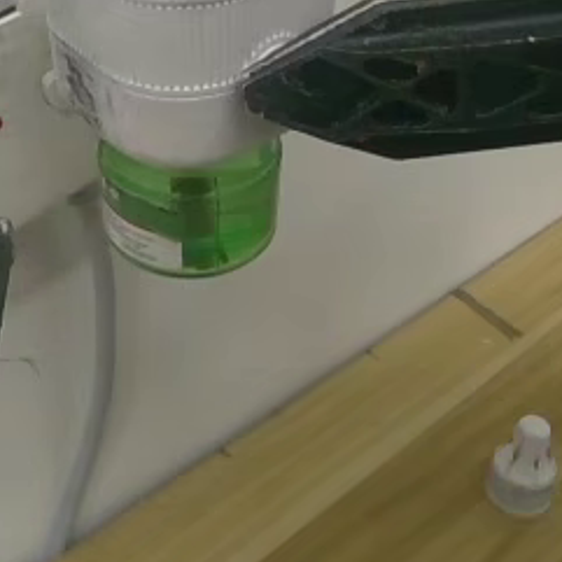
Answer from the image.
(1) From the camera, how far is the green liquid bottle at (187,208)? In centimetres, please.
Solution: Approximately 18.1 centimetres.
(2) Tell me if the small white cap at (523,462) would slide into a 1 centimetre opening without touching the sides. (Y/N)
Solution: N.
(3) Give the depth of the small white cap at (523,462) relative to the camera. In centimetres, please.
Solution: Approximately 35.5 centimetres.
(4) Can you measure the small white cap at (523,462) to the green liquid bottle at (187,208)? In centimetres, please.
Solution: Approximately 23.7 centimetres.
